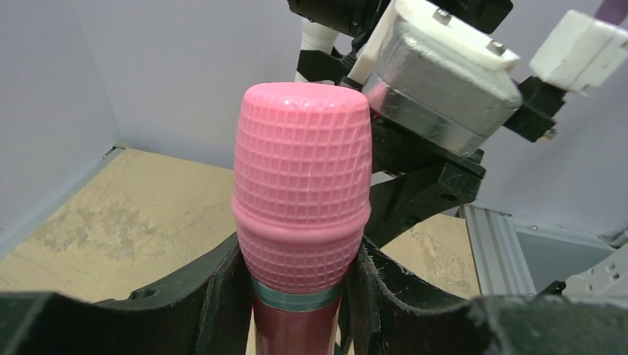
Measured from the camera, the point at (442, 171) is 6.0 inches away.
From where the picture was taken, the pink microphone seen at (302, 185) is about 3.4 inches away.
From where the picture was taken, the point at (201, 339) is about 2.9 inches away.
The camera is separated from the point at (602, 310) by 1.3 inches.
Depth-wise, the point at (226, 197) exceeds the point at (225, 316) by 19.4 inches.
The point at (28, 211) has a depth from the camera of 19.9 inches.
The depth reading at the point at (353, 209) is 3.8 inches.
